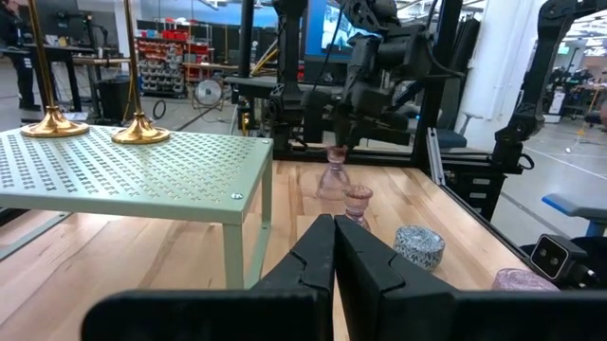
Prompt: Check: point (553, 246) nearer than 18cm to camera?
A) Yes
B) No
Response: B

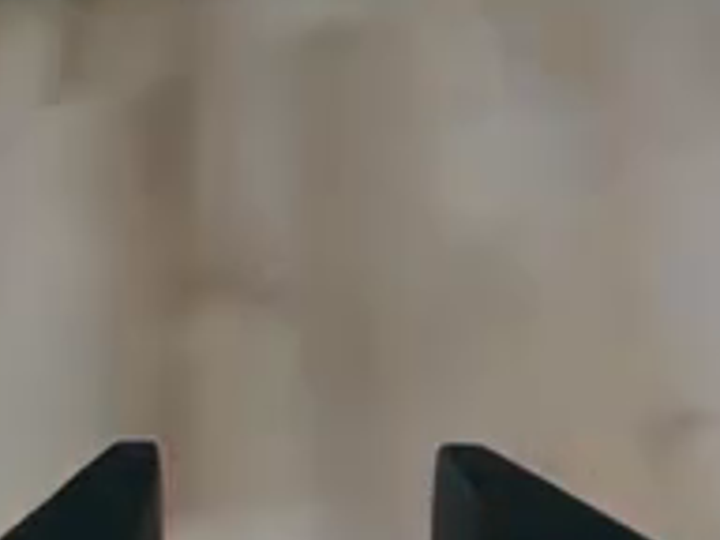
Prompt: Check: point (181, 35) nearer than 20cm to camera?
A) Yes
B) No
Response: B

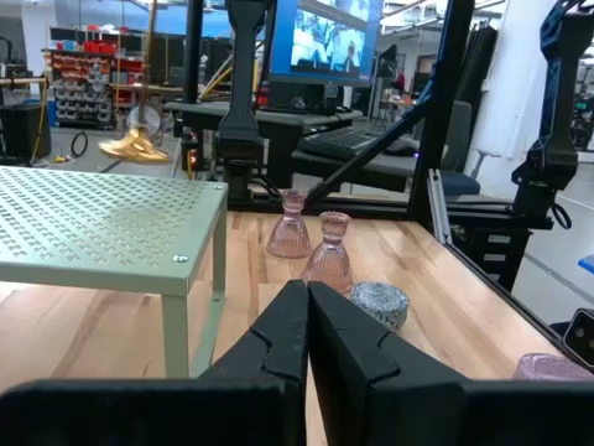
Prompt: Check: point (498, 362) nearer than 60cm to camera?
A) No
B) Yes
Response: B

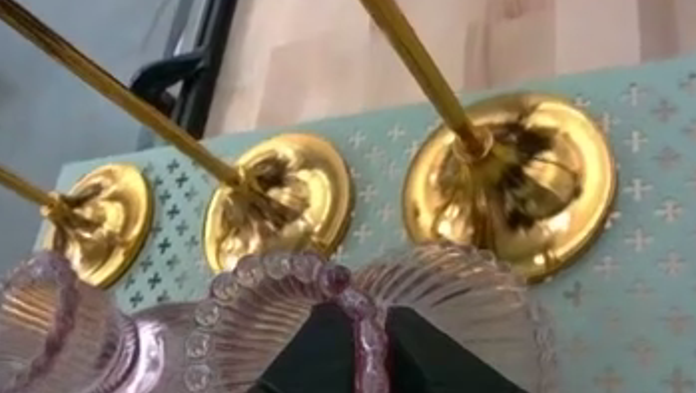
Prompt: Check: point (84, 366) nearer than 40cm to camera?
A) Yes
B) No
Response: A

